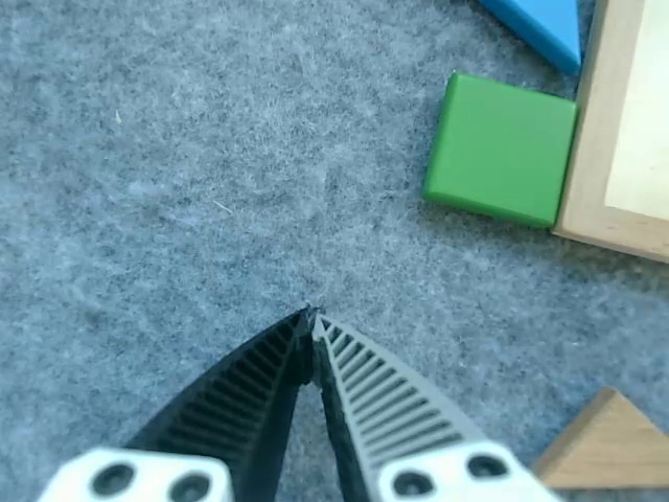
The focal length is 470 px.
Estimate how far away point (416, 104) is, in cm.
13.7
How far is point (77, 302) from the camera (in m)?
0.133
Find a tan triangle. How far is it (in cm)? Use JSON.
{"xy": [612, 449], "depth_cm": 12.0}
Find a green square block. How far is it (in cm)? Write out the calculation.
Pixel: (503, 141)
Endpoints: (437, 135), (565, 165)
Apparent span = sqrt((565 - 437)^2 + (165 - 135)^2) = 131 px
Real span: about 3.5 cm
Distance from the camera = focal length * real span / apparent span = 470 * 3.5 / 131 = 12.6 cm
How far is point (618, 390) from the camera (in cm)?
13.0
